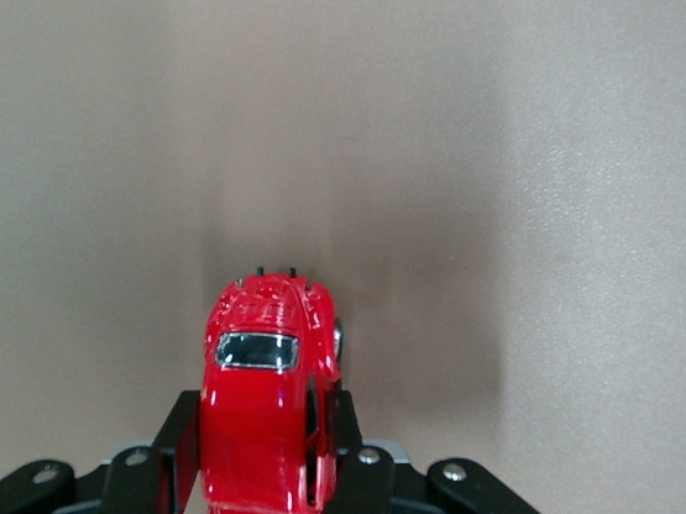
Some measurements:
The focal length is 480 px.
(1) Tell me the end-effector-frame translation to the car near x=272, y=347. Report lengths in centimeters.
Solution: 0.4 cm right, 3.1 cm up and 2.1 cm back.
